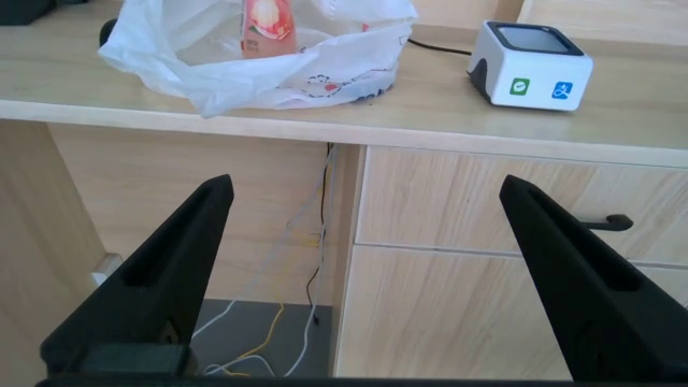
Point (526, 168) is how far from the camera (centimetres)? 33.9 cm.
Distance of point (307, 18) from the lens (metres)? 0.433 m.
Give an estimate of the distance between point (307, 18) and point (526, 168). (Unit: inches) 12.2 in.
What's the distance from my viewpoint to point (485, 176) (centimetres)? 34.6 cm.
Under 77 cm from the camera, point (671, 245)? Yes.
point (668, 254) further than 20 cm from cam Yes.
